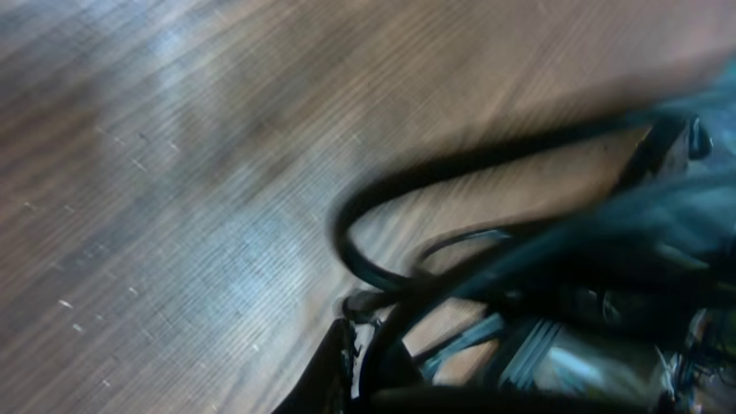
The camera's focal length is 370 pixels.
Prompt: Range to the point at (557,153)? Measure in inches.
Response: 11.8 in

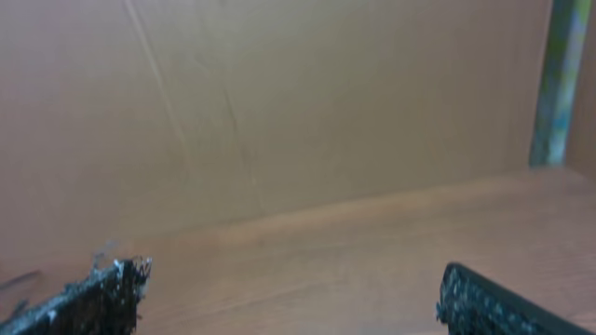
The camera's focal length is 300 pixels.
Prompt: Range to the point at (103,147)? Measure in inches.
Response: 28.9 in

